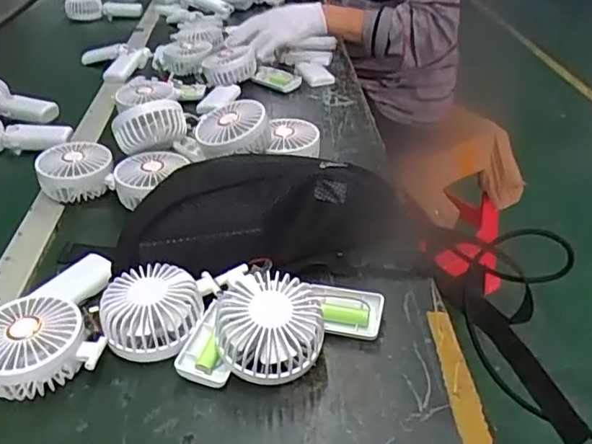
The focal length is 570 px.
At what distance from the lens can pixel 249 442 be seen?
0.415 m

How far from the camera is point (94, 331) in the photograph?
0.489 meters

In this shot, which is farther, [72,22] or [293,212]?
[72,22]

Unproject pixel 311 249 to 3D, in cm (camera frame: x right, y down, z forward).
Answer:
(1.5, 2.7, 55.5)

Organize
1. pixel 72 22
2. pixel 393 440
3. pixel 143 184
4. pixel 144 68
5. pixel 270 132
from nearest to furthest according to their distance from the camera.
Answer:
pixel 393 440
pixel 143 184
pixel 270 132
pixel 144 68
pixel 72 22

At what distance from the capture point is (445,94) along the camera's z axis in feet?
4.023

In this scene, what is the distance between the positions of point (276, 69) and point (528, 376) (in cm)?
63.4

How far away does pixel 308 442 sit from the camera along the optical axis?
412 mm

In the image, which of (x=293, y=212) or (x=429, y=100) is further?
(x=429, y=100)

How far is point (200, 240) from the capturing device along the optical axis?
53.5 centimetres

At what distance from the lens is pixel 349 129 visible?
0.817 metres

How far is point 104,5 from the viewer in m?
1.351

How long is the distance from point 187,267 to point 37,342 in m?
0.142

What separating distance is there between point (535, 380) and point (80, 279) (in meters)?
0.438

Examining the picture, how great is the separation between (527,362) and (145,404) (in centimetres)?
33.9

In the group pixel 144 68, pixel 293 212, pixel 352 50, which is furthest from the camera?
pixel 352 50

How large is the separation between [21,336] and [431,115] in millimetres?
972

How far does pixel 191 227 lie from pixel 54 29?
1.027 metres

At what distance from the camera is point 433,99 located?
1.201 meters

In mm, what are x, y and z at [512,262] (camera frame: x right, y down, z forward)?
(207, 39, 556)

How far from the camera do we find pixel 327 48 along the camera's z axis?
1.033 m

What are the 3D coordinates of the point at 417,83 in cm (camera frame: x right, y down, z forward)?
(23.9, -27.3, 113.6)
